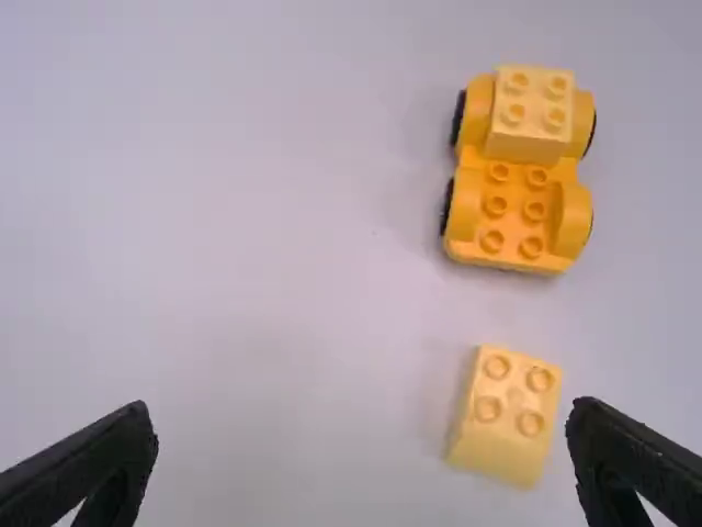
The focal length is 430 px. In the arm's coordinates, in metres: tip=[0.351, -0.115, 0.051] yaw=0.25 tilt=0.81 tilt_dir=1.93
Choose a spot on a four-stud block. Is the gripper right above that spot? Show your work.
Four-stud block: pixel (507, 410)
Going straight down, the gripper lands at: (388, 421)
Gap right in the image: about 0.044 m
Gap up in the image: about 0.003 m
Image right, in the arm's axes = (cos(yaw), sin(yaw)) = (cos(0.25), sin(0.25)) = (0.969, 0.247)
Image up, in the arm's axes = (-sin(yaw), cos(yaw)) = (-0.247, 0.969)
Move = gap right * image right + gap up * image up = 0.044 * (0.969, 0.247) + 0.003 * (-0.247, 0.969) = (0.042, 0.014) m
New position = tip + move = (0.351, -0.115) + (0.042, 0.014) = (0.393, -0.101) m
Distance to move = sqrt(0.042^2 + 0.014^2) = 0.044 m
Lined up (within 0.02 m)? 0.044 >= 0.02, so no
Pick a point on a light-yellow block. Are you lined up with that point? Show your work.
Light-yellow block: pixel (532, 115)
Going straight down, the gripper lands at: (388, 421)
Gap right in the image: about 0.065 m
Gap up in the image: about 0.117 m
Image right, in the arm's axes = (cos(yaw), sin(yaw)) = (cos(0.25), sin(0.25)) = (0.969, 0.247)
Image up, in the arm's axes = (-sin(yaw), cos(yaw)) = (-0.247, 0.969)
Move = gap right * image right + gap up * image up = 0.065 * (0.969, 0.247) + 0.117 * (-0.247, 0.969) = (0.034, 0.129) m
New position = tip + move = (0.351, -0.115) + (0.034, 0.129) = (0.385, 0.014) m
Distance to move = sqrt(0.034^2 + 0.129^2) = 0.133 m
Lined up (within 0.02 m)? 0.133 >= 0.02, so no
